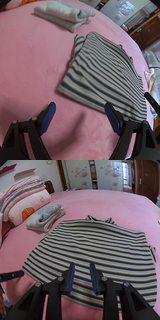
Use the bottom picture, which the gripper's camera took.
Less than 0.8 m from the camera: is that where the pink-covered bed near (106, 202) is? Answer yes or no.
Yes.
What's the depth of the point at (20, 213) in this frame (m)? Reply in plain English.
It's about 0.555 m away.
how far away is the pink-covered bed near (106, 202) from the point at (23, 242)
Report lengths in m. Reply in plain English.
0.663 m
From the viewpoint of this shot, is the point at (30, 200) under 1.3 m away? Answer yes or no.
Yes.
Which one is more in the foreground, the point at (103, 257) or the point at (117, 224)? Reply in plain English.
I'd say the point at (103, 257).
